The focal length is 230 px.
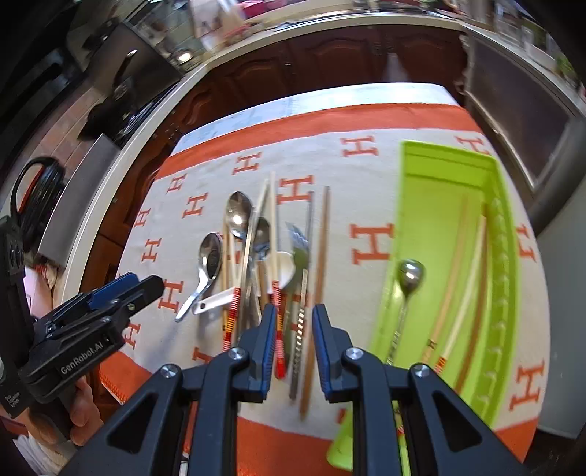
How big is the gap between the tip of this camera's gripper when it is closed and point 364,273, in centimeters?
10.1

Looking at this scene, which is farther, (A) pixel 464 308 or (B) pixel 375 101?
(B) pixel 375 101

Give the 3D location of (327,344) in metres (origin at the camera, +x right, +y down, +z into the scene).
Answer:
(0.014, 0.038, 0.086)

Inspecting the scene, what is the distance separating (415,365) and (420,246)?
0.507ft

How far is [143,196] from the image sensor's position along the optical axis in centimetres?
50.7

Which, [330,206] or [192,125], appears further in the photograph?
[192,125]

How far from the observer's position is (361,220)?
22.7 cm

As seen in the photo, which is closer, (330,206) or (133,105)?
(330,206)

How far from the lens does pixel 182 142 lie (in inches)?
19.36

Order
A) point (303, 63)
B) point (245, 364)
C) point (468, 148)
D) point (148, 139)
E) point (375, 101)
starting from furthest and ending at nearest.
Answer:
point (303, 63), point (148, 139), point (375, 101), point (468, 148), point (245, 364)

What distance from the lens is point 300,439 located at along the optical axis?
154mm

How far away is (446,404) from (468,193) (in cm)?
23.9

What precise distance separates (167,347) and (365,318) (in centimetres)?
24.9

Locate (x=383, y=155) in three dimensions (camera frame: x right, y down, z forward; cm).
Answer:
(11.6, -12.5, 25.3)

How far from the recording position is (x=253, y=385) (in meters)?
0.065

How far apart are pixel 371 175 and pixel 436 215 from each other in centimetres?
9.2

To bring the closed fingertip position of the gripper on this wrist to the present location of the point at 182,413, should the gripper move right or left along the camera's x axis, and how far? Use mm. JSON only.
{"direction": "left", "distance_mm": 40}

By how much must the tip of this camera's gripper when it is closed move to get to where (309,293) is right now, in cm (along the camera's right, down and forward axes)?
(1.4, 0.3, 8.5)

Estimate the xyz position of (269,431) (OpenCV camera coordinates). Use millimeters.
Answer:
(-24, 174, 165)

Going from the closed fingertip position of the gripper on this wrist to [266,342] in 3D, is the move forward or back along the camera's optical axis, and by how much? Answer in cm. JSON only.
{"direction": "back", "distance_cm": 4.3}

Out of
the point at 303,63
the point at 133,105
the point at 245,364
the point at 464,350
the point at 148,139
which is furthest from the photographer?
the point at 303,63

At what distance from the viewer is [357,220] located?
22.9 centimetres

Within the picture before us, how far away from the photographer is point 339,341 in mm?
91

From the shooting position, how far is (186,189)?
0.370 metres

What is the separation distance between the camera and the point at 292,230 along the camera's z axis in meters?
0.248

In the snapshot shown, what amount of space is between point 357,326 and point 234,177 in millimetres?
277

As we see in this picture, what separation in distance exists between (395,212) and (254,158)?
0.234m
